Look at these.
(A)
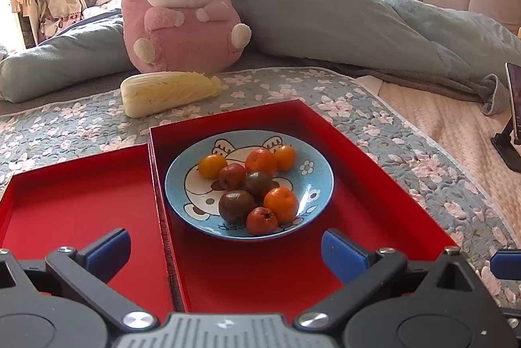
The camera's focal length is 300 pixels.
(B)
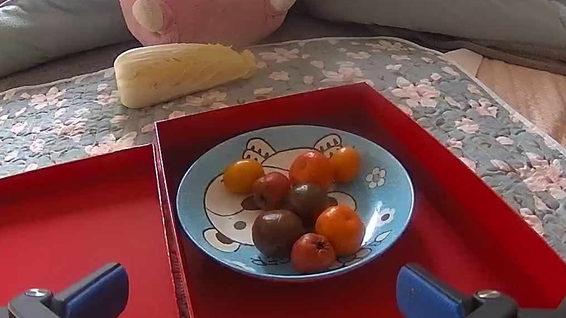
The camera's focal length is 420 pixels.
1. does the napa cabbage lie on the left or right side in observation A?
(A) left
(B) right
A
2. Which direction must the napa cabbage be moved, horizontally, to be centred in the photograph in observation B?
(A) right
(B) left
A
